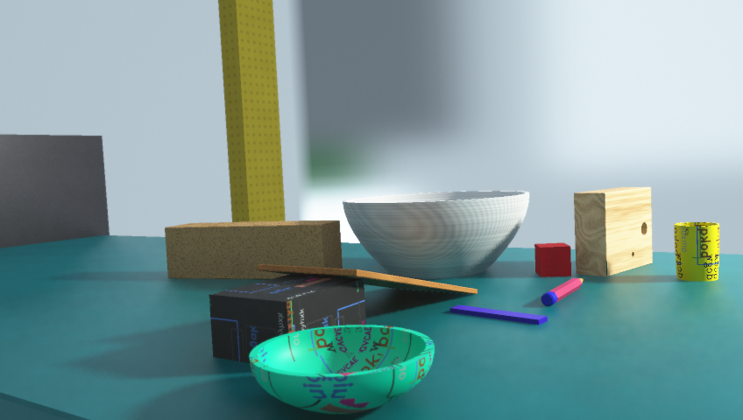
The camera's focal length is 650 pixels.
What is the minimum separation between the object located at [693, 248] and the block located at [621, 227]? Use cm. 4.7 cm.
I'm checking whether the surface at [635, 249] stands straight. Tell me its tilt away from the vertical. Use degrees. 1°.
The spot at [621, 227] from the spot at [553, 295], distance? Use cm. 16.1 cm.
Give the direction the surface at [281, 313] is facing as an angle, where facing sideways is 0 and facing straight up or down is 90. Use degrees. 0°.
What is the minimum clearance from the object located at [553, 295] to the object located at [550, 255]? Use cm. 4.3 cm.
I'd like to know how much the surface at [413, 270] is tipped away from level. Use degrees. 46°.
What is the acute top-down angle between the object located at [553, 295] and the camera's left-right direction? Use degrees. 56°.
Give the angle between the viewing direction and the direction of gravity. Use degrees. 86°.
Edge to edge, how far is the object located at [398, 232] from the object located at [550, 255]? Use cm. 2.0 cm.
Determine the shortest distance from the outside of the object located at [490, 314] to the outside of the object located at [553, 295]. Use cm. 3.8 cm.
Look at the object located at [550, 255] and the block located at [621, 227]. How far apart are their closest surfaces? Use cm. 0.7 cm.
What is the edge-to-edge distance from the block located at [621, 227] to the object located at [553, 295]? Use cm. 4.4 cm.
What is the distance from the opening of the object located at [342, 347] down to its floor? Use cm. 2.2 cm.
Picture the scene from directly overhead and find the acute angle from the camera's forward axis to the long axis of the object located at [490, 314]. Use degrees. 48°.
